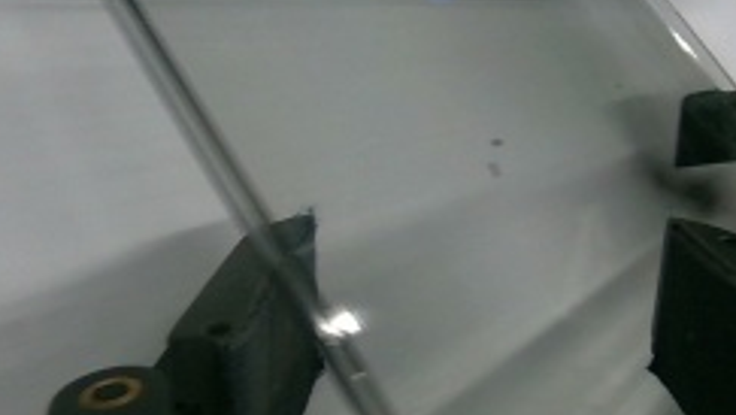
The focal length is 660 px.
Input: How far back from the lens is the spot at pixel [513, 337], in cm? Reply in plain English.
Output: Looking through the camera, the spot at pixel [513, 337] is about 14.1 cm away.
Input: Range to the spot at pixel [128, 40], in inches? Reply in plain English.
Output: The distance between the lens and the spot at pixel [128, 40] is 4.0 in.
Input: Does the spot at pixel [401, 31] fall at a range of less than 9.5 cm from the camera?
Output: no
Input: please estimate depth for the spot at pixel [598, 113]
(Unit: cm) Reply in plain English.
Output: The spot at pixel [598, 113] lies at roughly 21.2 cm from the camera.
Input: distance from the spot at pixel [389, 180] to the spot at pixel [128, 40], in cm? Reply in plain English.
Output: Going straight from the spot at pixel [389, 180] to the spot at pixel [128, 40] covers 5.8 cm.
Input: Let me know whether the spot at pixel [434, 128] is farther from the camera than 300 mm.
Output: no
